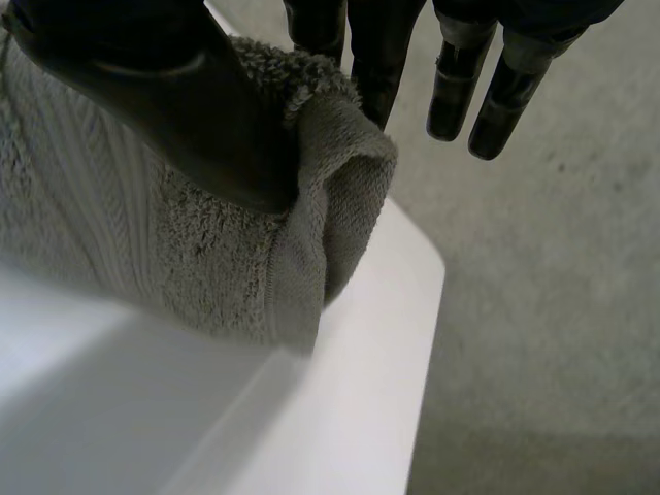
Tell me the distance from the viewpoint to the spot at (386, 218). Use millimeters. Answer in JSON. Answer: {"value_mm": 593}
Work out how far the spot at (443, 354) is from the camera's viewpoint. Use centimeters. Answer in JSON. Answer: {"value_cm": 72.2}
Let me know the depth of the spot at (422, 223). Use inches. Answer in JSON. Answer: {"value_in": 25.7}
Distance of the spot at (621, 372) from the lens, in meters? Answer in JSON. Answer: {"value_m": 0.626}
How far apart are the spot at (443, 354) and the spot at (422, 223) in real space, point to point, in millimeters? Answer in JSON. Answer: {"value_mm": 246}
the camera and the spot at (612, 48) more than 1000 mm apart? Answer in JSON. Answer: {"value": false}
